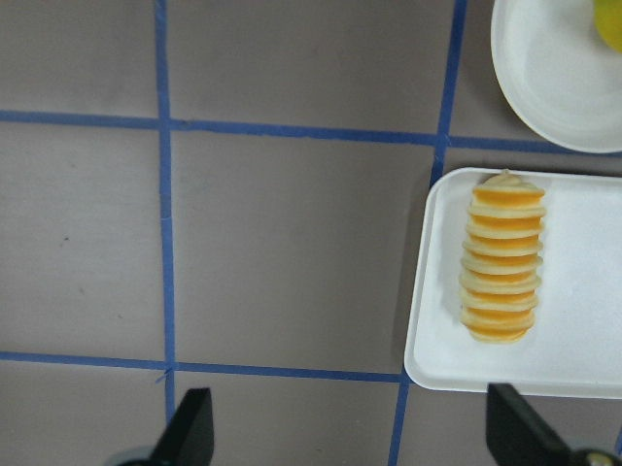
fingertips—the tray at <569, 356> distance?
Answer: Around 37.9 cm.
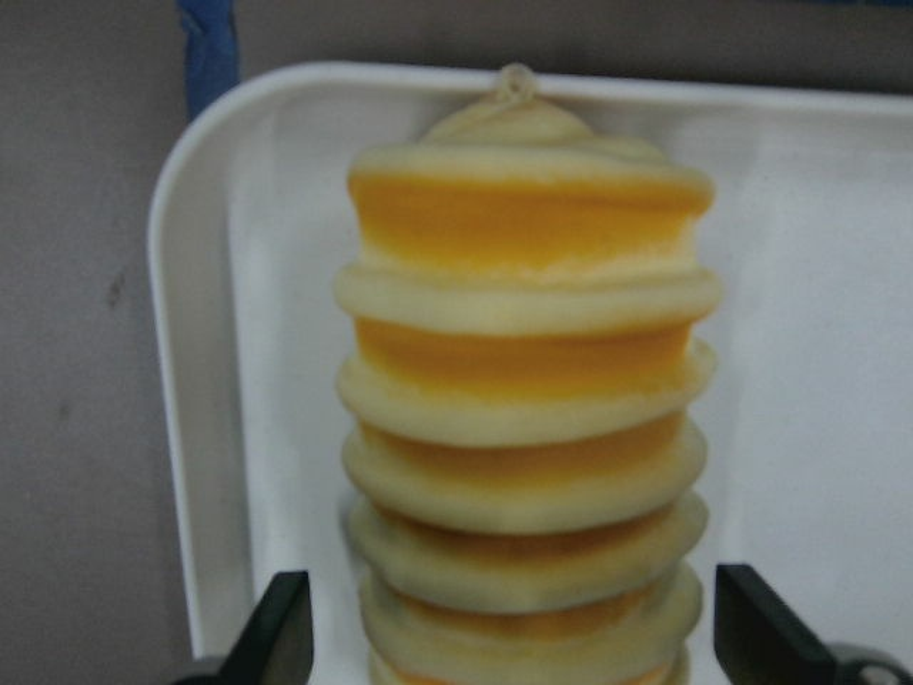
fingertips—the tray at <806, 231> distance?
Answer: Around 10.2 cm.
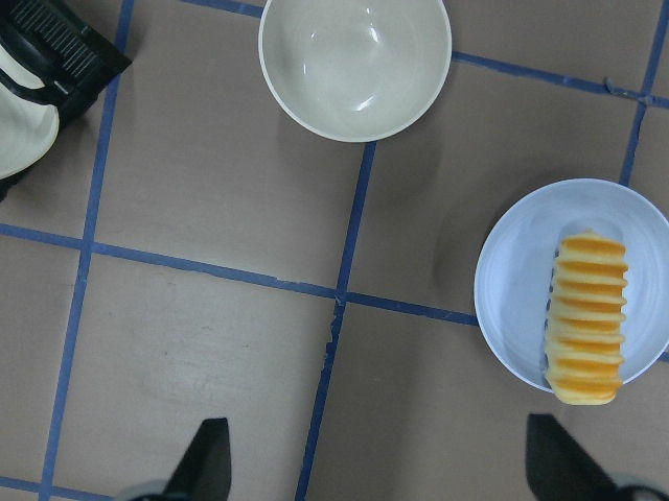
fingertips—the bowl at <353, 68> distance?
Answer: Around 35.4 cm.
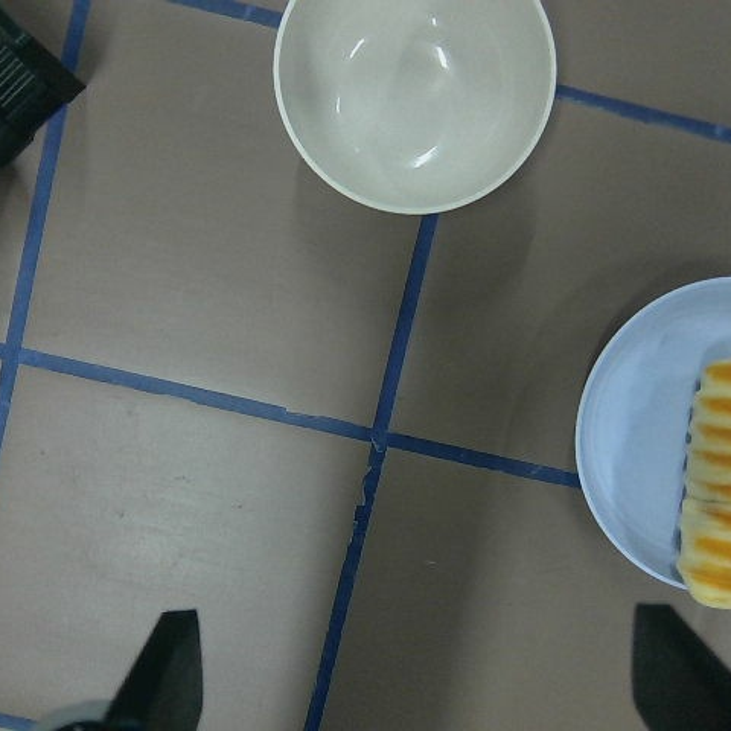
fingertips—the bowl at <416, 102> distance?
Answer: Around 35.1 cm.
